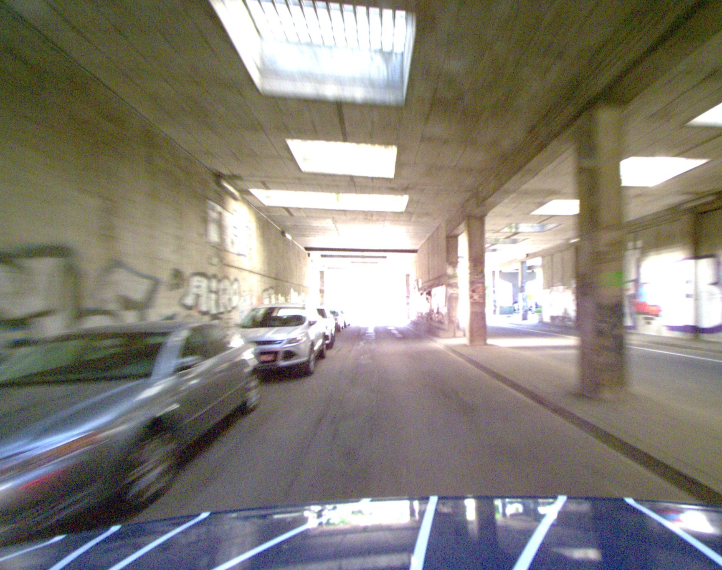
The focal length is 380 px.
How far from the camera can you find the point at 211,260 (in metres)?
10.7

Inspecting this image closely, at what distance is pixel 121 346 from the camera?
14.5 ft

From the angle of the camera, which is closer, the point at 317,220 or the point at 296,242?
the point at 317,220

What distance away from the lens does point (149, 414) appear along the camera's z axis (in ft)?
11.6

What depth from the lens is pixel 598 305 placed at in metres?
4.67

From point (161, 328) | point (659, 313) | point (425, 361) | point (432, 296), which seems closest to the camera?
point (161, 328)

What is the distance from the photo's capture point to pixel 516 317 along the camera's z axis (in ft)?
100

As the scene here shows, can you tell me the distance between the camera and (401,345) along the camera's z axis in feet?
49.2

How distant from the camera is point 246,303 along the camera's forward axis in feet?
43.8

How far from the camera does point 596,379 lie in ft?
15.2

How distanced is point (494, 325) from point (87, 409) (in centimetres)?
2467

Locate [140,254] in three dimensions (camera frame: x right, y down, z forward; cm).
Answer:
(-378, -52, 777)

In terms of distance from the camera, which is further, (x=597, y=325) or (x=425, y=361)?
(x=425, y=361)

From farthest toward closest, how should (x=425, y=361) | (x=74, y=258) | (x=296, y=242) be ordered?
(x=296, y=242), (x=425, y=361), (x=74, y=258)

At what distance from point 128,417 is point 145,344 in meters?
1.25

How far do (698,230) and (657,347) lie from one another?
4387mm

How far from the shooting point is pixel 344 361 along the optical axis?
11414 mm

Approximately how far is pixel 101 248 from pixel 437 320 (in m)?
13.7

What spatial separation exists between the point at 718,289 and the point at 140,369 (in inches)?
614

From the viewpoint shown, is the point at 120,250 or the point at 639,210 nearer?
the point at 120,250

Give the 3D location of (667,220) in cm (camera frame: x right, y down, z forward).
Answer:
(1176, -253, 1269)

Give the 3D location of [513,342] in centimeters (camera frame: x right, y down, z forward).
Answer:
(621, 232, 1432)

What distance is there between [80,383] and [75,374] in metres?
0.25
